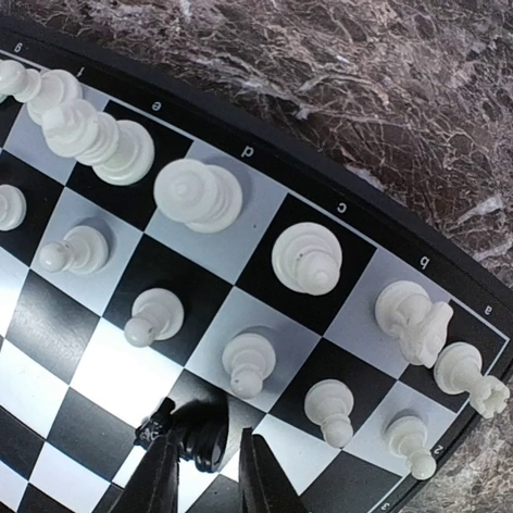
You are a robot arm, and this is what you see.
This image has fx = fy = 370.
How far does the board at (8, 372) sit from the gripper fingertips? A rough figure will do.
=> Approximately 3 inches.
